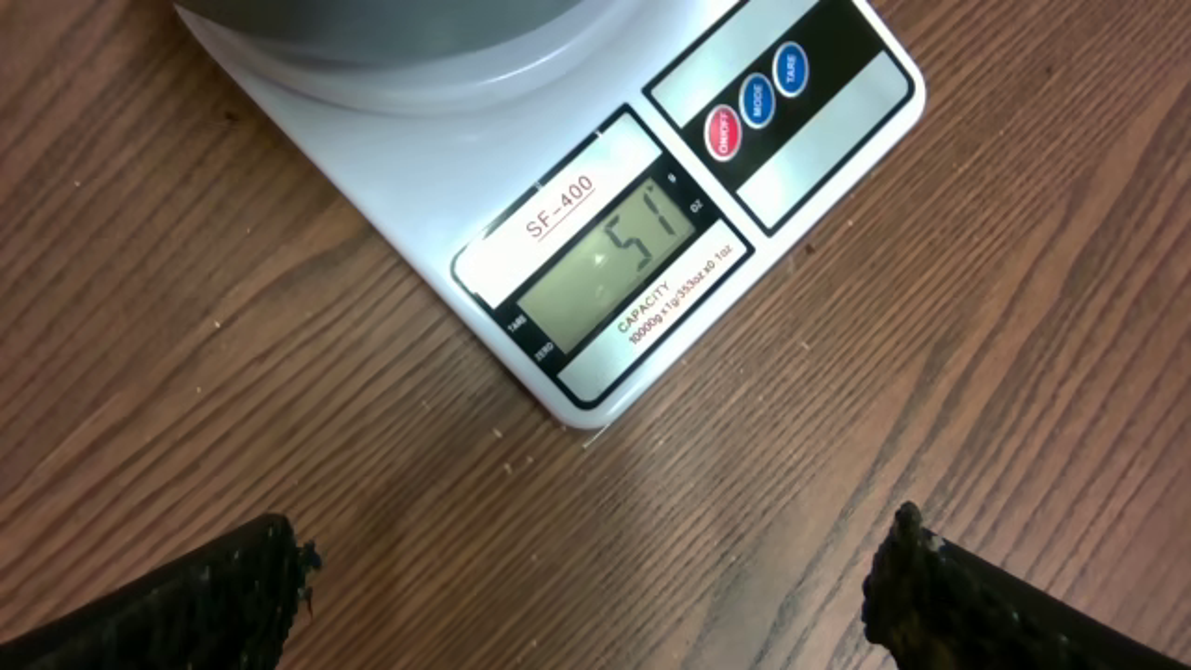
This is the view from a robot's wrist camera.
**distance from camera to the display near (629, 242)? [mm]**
167 mm

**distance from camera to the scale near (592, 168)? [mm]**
165 mm

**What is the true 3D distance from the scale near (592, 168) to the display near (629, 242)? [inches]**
0.9 in

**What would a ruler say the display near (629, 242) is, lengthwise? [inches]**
2.0 in

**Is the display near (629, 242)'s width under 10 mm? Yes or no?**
No

